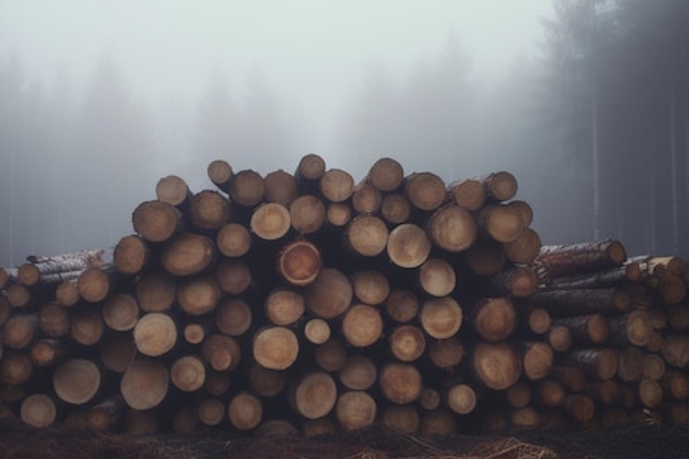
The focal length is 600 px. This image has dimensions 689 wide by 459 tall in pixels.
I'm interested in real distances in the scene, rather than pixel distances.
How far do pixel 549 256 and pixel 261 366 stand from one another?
3453 millimetres

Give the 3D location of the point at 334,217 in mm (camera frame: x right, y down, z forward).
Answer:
(-91, -104, 5165)

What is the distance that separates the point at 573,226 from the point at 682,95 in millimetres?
8174

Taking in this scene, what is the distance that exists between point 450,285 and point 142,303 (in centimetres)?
261

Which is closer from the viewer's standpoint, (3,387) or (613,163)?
(3,387)

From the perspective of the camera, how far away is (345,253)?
5.39 meters

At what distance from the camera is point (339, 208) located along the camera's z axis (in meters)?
5.18

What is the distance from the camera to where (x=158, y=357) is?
5.12 meters

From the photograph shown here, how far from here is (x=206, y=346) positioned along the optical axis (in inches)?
198

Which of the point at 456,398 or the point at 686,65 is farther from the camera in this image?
the point at 686,65

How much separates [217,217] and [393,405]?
2.24 metres

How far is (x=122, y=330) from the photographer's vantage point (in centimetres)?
500

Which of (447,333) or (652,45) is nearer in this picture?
(447,333)

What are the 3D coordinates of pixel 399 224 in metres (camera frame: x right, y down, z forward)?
(0.47, -0.04, 5.23)

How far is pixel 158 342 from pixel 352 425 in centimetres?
175

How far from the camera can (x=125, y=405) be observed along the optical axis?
5.17 m

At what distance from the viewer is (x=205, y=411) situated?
5.07 meters

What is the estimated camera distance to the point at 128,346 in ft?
17.2

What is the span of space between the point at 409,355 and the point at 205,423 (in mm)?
1849

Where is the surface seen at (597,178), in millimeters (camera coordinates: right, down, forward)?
(9300, -1893, 22883)

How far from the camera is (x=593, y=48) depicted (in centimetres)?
2354
